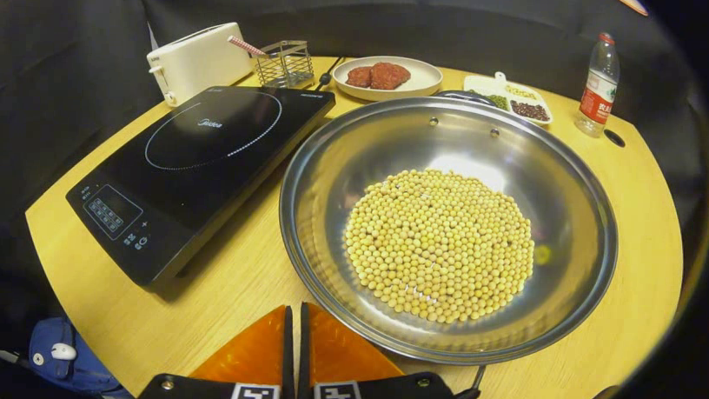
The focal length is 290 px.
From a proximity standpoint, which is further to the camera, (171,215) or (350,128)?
(350,128)

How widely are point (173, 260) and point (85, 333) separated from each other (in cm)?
15.1

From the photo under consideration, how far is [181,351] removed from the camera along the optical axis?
0.504ft

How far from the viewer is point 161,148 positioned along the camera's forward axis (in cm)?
26.7

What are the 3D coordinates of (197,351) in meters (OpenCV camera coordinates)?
(-0.109, 0.133, 0.157)

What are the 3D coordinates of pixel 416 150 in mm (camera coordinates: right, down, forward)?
(67, -57, 287)

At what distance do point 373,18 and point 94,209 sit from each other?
2.163 feet

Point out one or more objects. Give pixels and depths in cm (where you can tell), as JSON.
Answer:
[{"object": "wire basket", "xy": [284, 61]}, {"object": "wooden table", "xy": [639, 222]}, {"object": "blue bag", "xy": [69, 365]}, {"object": "wide steel pot", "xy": [342, 162], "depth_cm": 25.2}, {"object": "white toaster", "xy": [195, 61], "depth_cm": 40.3}, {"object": "bottle", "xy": [592, 88]}]

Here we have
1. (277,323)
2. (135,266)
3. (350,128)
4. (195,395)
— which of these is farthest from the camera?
(350,128)

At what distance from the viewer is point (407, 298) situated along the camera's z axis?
191mm

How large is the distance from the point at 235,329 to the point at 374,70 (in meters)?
0.495

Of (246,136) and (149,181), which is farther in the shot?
(246,136)

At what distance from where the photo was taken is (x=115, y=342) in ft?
0.470

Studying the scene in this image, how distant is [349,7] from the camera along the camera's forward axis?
0.502 metres

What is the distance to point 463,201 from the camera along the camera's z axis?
0.839ft

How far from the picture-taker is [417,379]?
2.83 inches

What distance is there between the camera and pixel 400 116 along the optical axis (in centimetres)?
27.4

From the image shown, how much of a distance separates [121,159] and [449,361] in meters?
0.388
